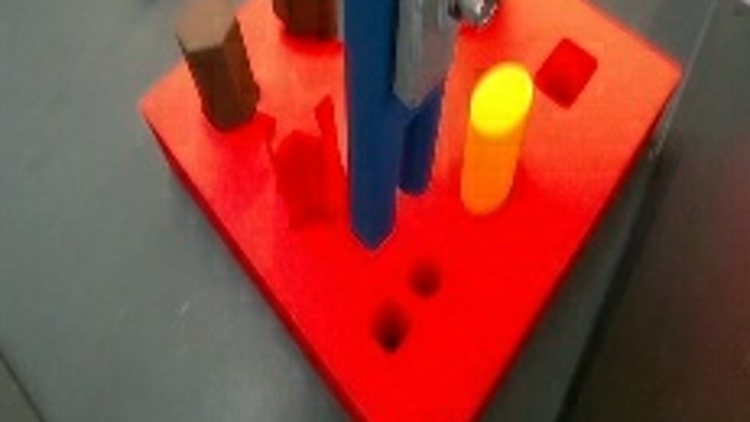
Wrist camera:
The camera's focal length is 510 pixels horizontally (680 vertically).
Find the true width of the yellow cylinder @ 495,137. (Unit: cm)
Approximately 2.5 cm.

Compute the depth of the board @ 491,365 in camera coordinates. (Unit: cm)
Looks like 22.6 cm.

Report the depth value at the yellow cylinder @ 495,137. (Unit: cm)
Roughly 22.1 cm from the viewpoint.

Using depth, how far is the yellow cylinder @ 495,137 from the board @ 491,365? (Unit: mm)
Close to 76 mm.

